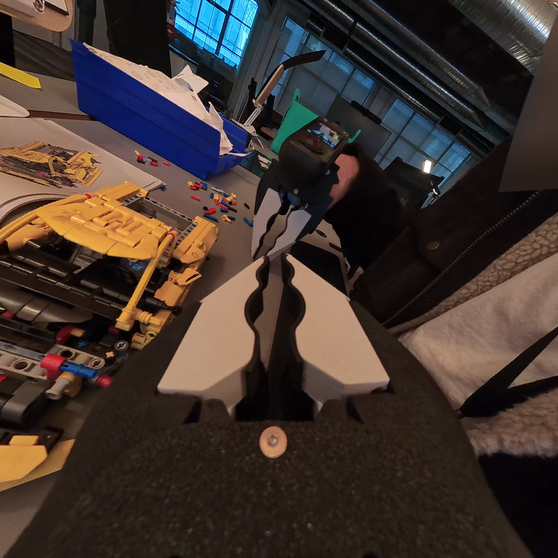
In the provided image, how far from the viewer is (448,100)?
454.9cm

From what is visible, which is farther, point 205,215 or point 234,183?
point 234,183

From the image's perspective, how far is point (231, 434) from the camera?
51 millimetres

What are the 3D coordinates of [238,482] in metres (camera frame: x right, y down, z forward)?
(-0.008, 0.038, 0.044)

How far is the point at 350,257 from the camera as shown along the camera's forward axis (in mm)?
491

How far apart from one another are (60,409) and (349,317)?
16.8 cm

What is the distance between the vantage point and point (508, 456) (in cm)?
15.4

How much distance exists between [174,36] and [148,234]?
6622 millimetres

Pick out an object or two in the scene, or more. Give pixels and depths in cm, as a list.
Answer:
- blue bin (144, 112): 43.3 cm
- instruction booklet (60, 168): 28.8 cm

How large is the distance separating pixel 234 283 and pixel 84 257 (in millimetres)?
160

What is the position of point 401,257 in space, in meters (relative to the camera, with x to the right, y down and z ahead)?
(0.175, -0.031, 0.333)

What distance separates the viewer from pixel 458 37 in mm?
3518

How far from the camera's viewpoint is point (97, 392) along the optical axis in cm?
14.7

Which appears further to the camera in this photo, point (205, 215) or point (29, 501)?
point (205, 215)

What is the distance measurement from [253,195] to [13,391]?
0.545 m

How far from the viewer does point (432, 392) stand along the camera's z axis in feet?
0.208

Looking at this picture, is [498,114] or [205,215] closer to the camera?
[205,215]

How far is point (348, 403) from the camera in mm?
62
